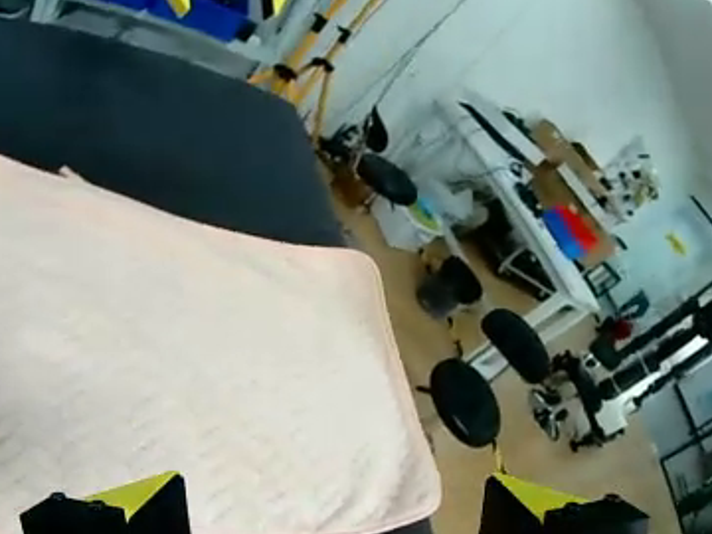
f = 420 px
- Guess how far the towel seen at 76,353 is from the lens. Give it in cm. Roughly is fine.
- 26 cm
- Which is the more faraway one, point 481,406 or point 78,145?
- Point 481,406
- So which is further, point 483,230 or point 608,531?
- Point 483,230
